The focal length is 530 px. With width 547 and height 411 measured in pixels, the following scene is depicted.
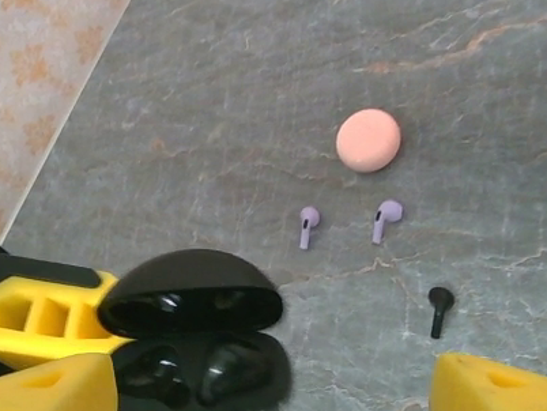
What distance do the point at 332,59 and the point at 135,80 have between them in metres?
0.253

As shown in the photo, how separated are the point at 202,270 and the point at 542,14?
0.358 meters

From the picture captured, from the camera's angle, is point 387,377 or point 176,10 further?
point 176,10

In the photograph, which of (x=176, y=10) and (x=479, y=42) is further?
(x=176, y=10)

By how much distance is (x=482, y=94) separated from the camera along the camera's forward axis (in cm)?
38.0

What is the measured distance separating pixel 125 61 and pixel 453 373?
609 millimetres

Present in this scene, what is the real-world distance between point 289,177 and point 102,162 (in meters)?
0.243

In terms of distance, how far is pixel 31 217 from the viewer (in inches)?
24.27

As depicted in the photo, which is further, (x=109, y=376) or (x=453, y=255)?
(x=453, y=255)

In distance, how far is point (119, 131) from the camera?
1.919ft

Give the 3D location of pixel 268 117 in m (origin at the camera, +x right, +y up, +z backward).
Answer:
(-0.004, 0.080, -0.478)

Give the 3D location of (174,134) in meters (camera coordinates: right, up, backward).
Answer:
(-0.100, 0.073, -0.536)

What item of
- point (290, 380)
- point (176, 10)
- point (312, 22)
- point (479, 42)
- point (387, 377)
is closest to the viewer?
point (290, 380)

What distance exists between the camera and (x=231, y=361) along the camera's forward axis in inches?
5.16

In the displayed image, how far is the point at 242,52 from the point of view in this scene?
52.4 cm

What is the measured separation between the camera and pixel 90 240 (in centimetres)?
54.9

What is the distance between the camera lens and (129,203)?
0.536 metres

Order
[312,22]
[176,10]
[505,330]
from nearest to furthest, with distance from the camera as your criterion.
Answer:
[505,330]
[312,22]
[176,10]

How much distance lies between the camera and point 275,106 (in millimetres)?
478

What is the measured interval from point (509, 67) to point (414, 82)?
0.228ft

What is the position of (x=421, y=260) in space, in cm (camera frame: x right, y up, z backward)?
(10.1, -3.7, -36.5)

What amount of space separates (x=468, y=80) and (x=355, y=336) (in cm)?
20.4

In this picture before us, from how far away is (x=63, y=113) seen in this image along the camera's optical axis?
0.733 m
